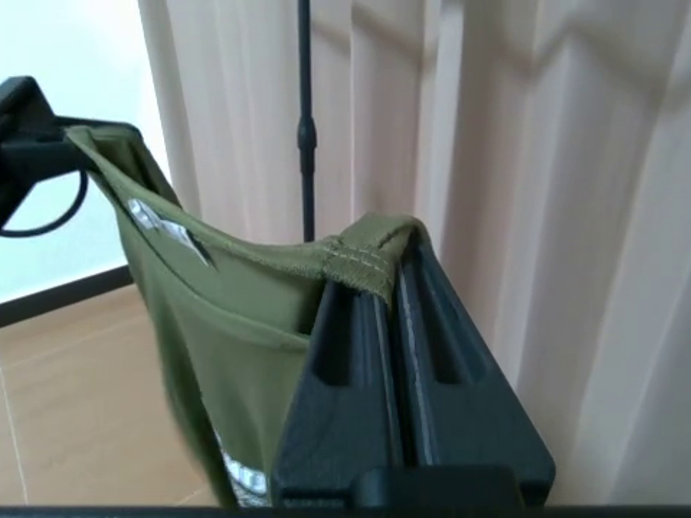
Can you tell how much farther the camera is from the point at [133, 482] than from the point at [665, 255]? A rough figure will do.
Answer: 61 cm
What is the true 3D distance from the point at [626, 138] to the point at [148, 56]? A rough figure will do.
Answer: 166 cm
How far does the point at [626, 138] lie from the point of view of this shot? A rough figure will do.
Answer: 59 cm
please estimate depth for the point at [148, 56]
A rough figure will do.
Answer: 171 cm
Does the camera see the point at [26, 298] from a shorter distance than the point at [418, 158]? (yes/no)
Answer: no
